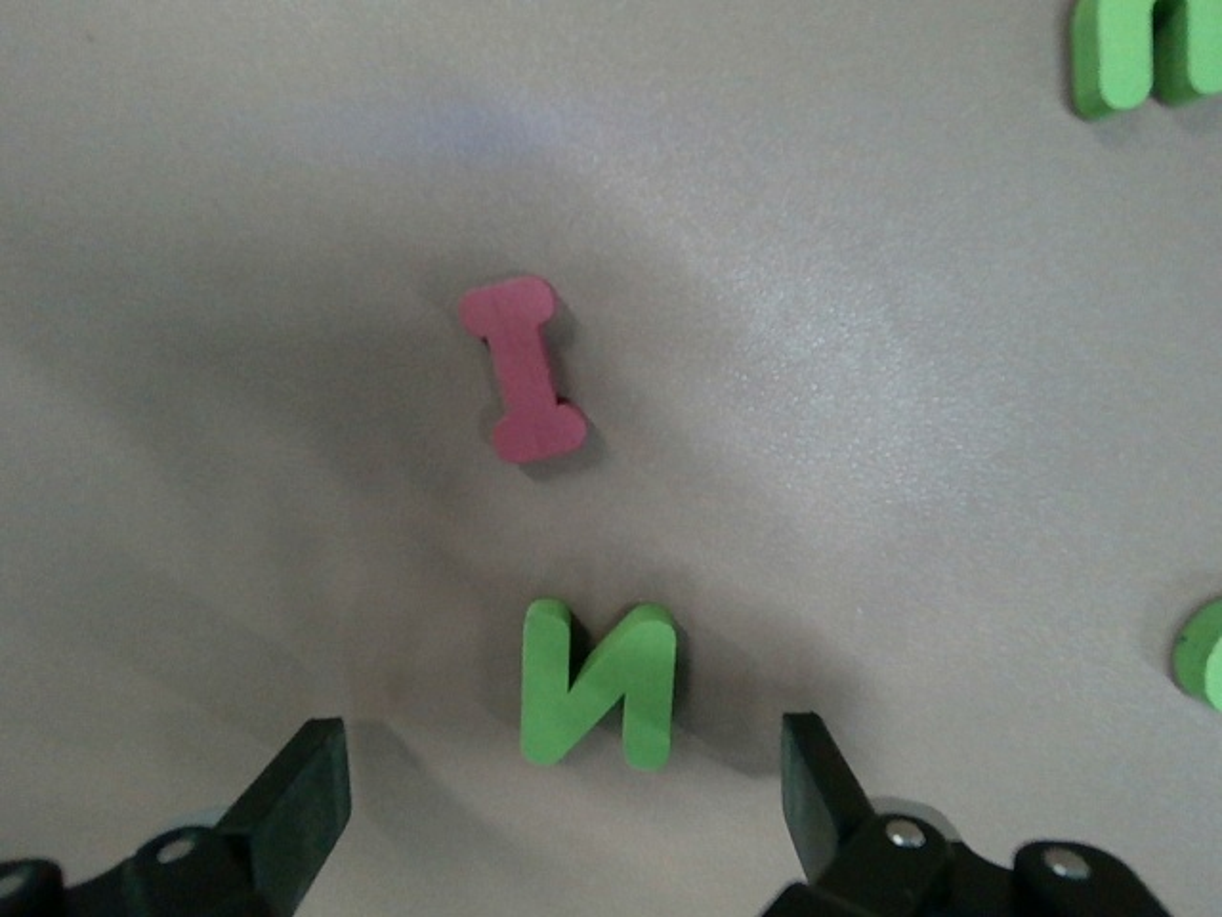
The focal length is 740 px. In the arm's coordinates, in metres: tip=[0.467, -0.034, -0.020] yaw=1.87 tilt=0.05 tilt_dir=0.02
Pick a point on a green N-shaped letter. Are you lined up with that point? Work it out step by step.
Green N-shaped letter: pixel (631, 667)
Where the gripper would land: (565, 730)
Offset right in the image ≈ 0.015 m
Offset up in the image ≈ 0.024 m
Image right, in the arm's axes = (cos(yaw), sin(yaw)) = (cos(1.87), sin(1.87)) = (-0.295, 0.956)
Image up, in the arm's axes = (-sin(yaw), cos(yaw)) = (-0.956, -0.295)
Move = offset right · image right + offset up · image up = 0.015 · (-0.295, 0.956) + 0.024 · (-0.956, -0.295) = (-0.027, 0.007) m
New position = tip + move = (0.467, -0.034) + (-0.027, 0.007) = (0.440, -0.027) m
Distance to move = √((-0.027)² + 0.007²) = 0.028 m
Lined up (within 0.02 m)? 0.028 ≥ 0.02, so no
